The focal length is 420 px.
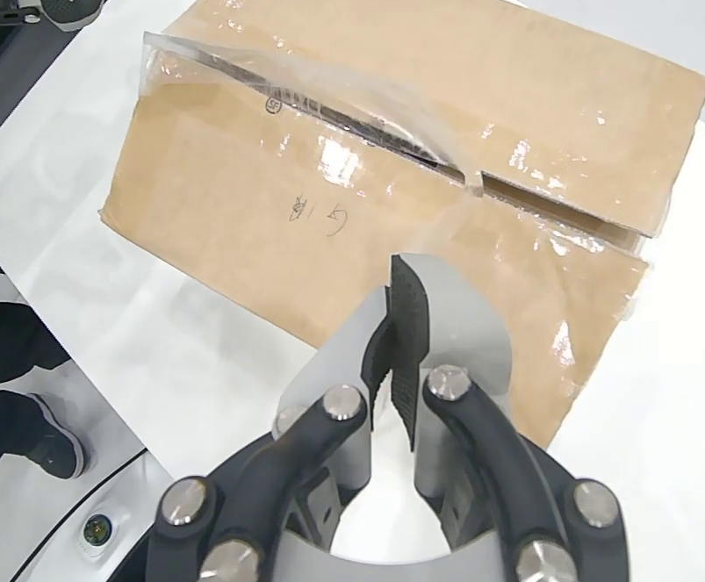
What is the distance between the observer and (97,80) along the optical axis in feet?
1.70

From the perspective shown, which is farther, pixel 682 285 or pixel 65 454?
pixel 65 454

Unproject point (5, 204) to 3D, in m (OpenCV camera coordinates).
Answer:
(-0.401, -0.099, 0.518)

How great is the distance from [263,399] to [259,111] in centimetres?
27.0

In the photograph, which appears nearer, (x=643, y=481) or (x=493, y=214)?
(x=493, y=214)

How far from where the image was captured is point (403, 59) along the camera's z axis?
247 mm

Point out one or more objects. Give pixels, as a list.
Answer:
- clear tape (349, 109)

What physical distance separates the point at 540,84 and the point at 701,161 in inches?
9.85

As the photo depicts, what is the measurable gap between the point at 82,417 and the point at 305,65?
1089mm

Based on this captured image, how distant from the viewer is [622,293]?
19.5cm

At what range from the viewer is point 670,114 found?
20.9 centimetres

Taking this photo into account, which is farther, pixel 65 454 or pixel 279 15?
pixel 65 454

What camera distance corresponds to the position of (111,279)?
47.6cm

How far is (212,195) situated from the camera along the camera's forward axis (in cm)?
27.3

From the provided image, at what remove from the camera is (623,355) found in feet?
1.15

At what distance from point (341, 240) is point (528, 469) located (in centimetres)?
18.8

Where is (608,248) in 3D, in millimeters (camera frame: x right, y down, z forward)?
(127, -19, 198)

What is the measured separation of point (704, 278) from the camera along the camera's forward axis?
0.34m
